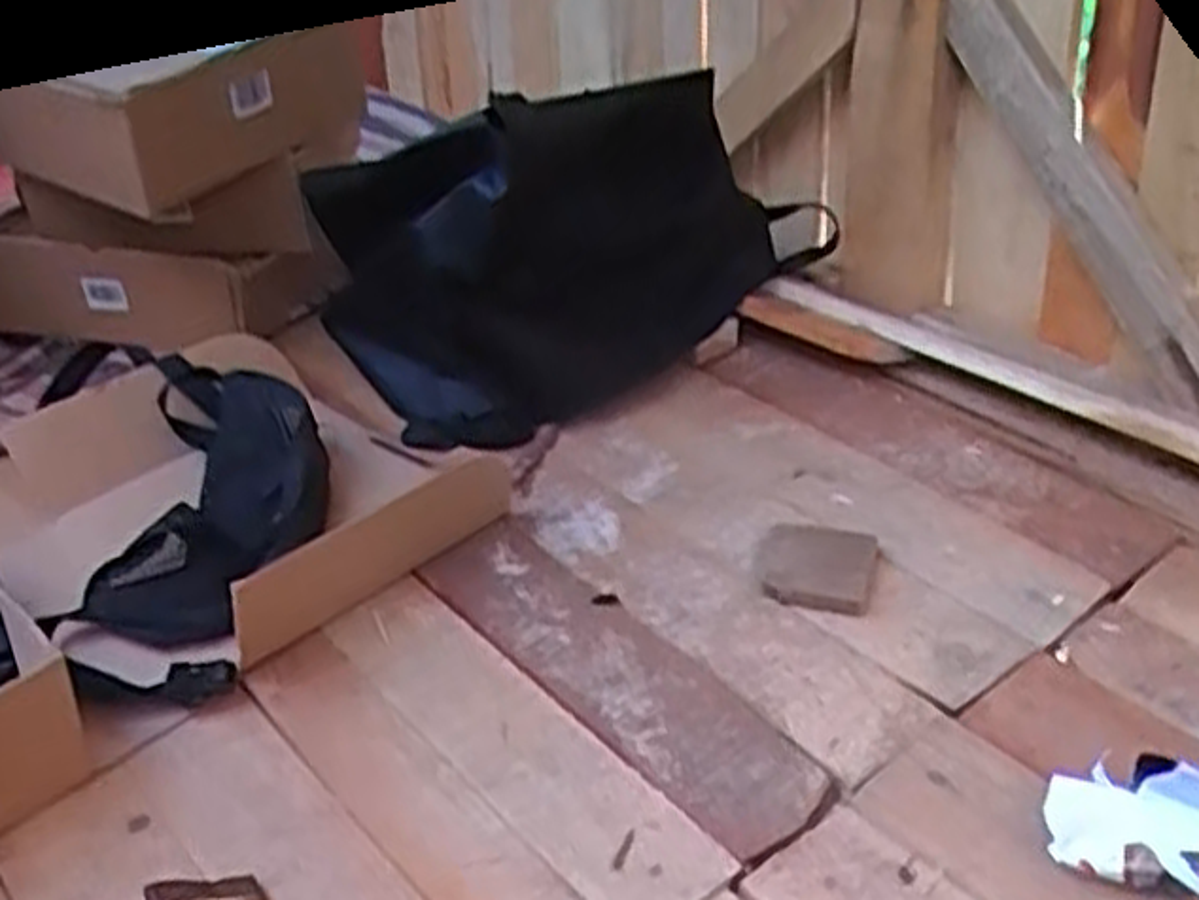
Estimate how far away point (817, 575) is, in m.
0.884
